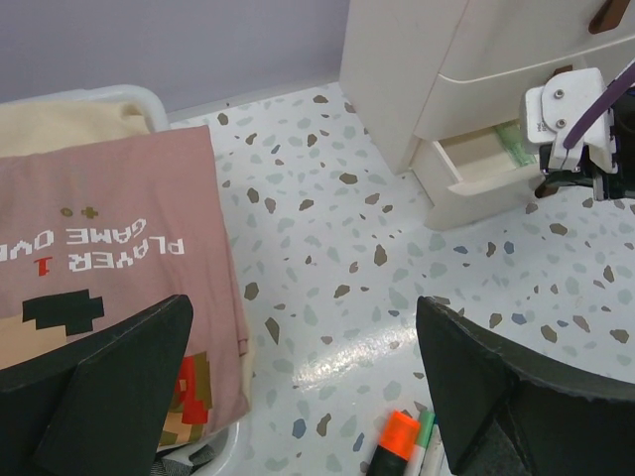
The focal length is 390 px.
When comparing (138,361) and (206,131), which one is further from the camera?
(206,131)

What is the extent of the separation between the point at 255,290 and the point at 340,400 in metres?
0.133

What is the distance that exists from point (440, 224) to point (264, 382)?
0.247 meters

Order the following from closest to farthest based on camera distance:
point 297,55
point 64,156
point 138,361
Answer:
point 138,361 → point 64,156 → point 297,55

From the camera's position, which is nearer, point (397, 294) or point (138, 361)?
point (138, 361)

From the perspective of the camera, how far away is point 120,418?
0.313ft

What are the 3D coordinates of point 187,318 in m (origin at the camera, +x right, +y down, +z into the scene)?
(-0.051, 0.029, 0.142)

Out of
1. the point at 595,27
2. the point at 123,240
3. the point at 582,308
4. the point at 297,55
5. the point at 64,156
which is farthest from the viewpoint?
the point at 297,55

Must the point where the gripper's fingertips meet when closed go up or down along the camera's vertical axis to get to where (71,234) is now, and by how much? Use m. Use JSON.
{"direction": "up", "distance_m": 0.029}

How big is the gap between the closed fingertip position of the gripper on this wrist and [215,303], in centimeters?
12.5

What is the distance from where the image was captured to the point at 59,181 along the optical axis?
0.274m

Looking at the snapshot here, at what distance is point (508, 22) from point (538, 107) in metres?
0.079

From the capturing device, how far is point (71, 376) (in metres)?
0.077

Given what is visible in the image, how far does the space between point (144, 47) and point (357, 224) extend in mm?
299

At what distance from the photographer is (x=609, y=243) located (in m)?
0.446

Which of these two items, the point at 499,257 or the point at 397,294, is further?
the point at 499,257

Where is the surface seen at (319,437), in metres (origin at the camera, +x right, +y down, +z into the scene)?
(-0.003, 0.172, 0.337)

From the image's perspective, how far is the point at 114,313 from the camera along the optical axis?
23.4 centimetres

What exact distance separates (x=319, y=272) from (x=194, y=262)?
16.0 centimetres

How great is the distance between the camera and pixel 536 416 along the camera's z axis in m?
0.067

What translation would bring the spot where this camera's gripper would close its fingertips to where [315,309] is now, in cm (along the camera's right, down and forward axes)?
(-0.1, 4.4, 23.8)

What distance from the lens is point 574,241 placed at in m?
0.443

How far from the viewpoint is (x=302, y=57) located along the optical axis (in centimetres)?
50.2

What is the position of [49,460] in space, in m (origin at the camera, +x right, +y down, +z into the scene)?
(-0.051, 0.040, 0.071)

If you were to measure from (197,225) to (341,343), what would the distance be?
0.180m

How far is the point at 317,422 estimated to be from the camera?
34.2 centimetres

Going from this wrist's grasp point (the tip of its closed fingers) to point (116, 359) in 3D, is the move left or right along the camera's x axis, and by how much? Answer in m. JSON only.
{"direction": "left", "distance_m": 0.042}
